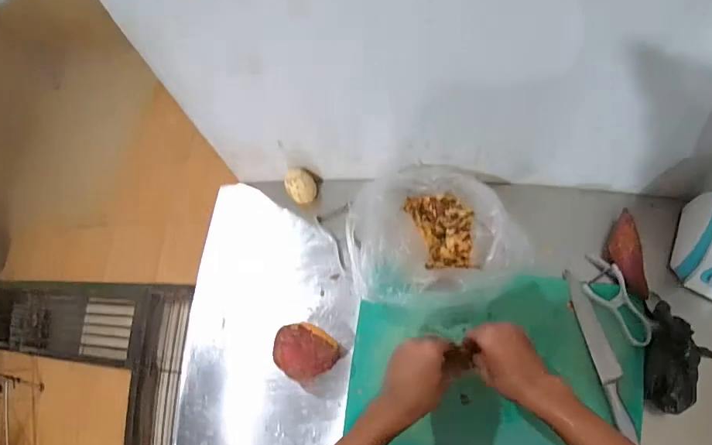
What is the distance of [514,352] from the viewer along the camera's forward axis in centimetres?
52.2

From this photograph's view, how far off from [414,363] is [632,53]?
0.472 metres

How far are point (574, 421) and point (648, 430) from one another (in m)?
0.417

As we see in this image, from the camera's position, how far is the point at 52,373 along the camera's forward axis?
178.5cm

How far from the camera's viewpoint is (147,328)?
67.16 inches

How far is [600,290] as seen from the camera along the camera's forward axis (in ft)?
2.184

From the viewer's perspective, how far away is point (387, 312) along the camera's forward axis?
0.706m

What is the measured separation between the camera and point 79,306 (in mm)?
1969

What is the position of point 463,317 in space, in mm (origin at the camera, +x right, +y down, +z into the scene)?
(160, 140, 683)

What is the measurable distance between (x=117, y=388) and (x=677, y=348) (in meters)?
1.813

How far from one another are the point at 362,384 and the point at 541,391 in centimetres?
27.0

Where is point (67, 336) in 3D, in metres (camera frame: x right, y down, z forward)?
(-1.407, 0.469, 1.936)

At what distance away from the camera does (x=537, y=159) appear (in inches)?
28.01

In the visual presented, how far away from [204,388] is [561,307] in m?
0.591

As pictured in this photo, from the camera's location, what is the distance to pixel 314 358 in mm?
659

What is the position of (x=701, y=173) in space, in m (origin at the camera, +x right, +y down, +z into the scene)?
(0.570, -0.111, 0.646)

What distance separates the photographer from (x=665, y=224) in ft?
2.357
